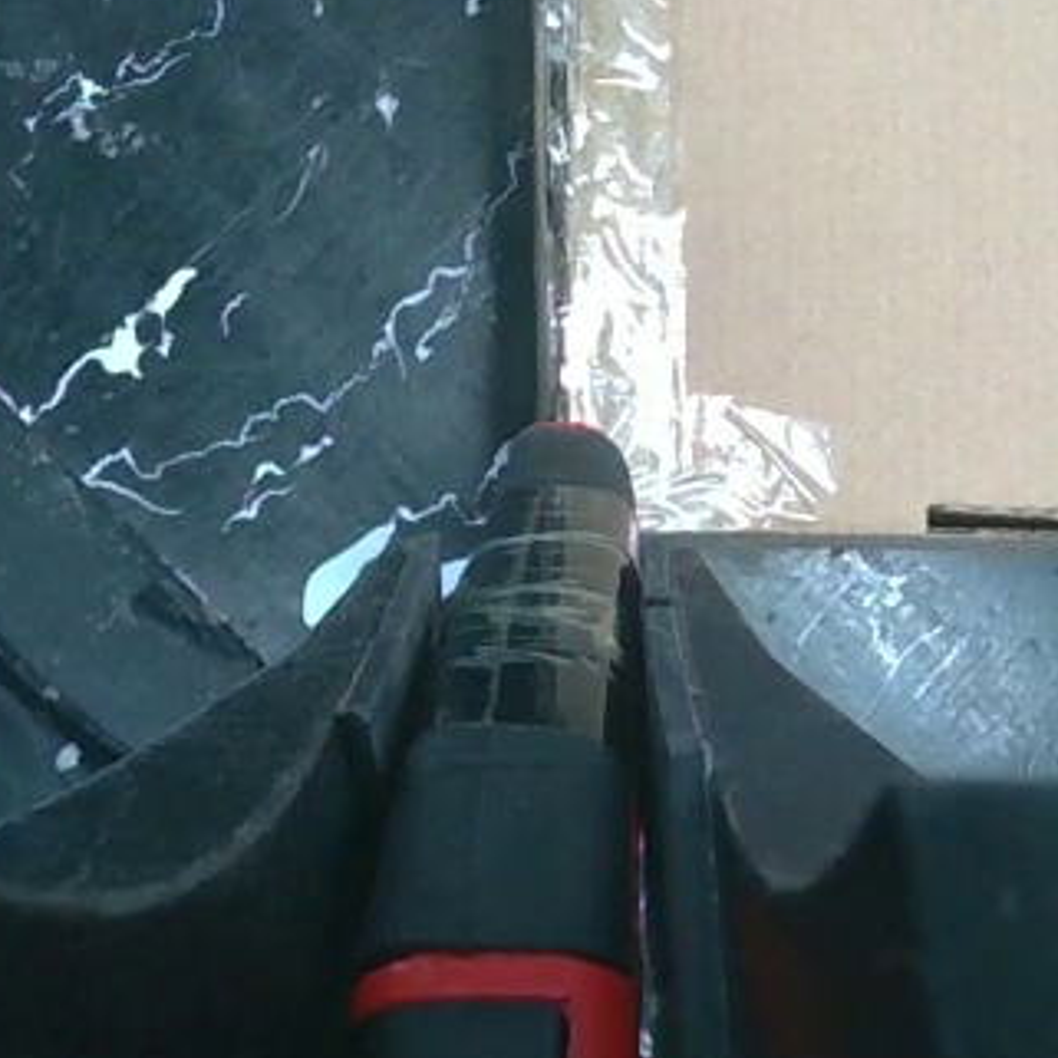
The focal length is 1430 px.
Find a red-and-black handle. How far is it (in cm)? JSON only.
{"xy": [502, 997], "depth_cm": 8.7}
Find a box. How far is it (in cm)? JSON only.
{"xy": [1046, 1], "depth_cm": 24.7}
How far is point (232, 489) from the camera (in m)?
0.289
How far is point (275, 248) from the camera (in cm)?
29.4
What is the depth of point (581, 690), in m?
0.113
